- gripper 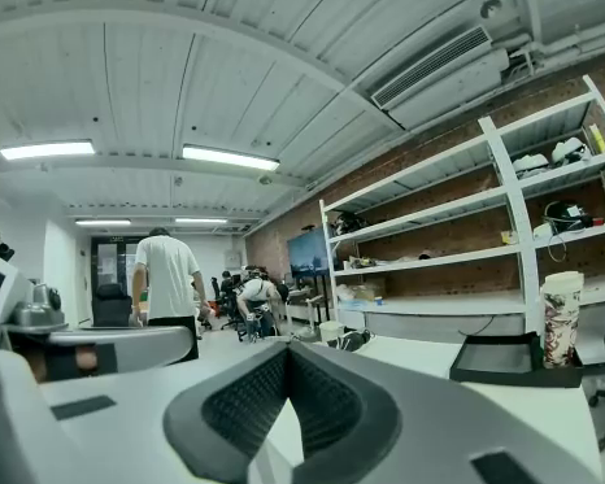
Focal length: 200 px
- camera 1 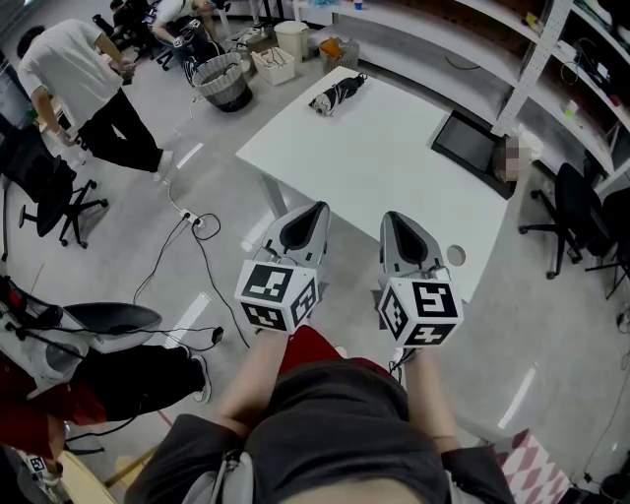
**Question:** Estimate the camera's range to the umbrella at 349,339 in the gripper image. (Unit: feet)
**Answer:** 2.1 feet

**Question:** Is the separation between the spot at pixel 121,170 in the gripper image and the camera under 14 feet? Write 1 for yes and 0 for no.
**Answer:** 1

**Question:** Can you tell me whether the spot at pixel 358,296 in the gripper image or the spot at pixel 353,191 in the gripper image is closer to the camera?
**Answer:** the spot at pixel 358,296 in the gripper image

